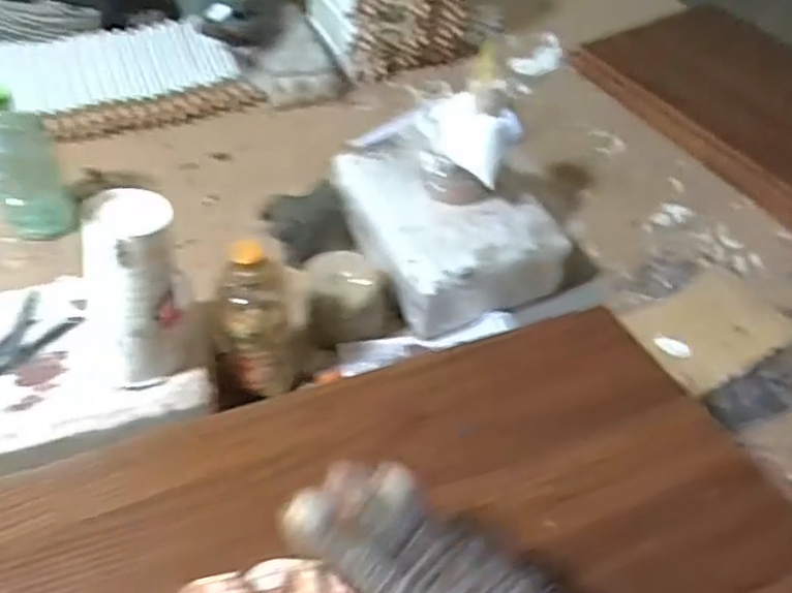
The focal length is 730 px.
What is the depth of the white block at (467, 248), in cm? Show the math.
Endpoints: (409, 134), (478, 318)
Physical size ~ 25.0 cm
Size in pixels = sqrt((478 - 409)**2 + (318 - 134)**2) = 197 px
Distance from the camera = focal length * physical size / size in pixels = 730 * 25.0 / 197 = 92.6 cm
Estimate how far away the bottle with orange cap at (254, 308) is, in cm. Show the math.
Endpoints: (245, 238), (261, 397)
Physical size ~ 16.1 cm
Size in pixels = sqrt((261 - 245)**2 + (397 - 238)**2) = 160 px
Distance from the camera = focal length * physical size / size in pixels = 730 * 16.1 / 160 = 73.5 cm
